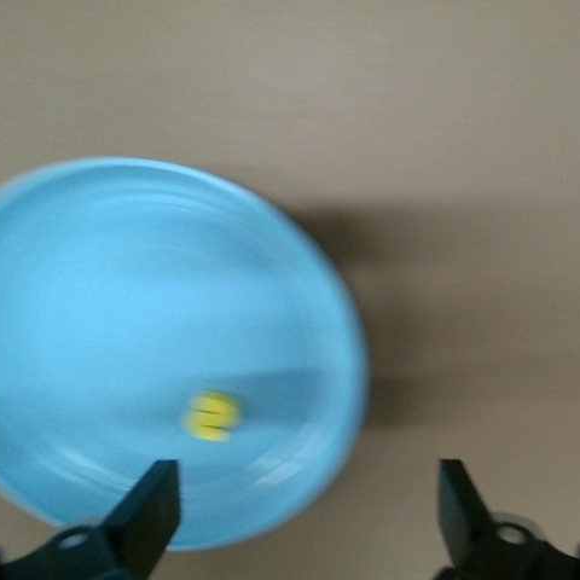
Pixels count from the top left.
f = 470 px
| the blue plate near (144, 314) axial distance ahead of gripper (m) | 0.069 |
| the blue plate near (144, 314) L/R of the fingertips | left |
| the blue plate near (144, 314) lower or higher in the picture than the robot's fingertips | higher |
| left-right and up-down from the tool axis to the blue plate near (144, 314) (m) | 0.085 to the left and 0.047 up |
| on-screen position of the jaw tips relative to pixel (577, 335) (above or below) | below |
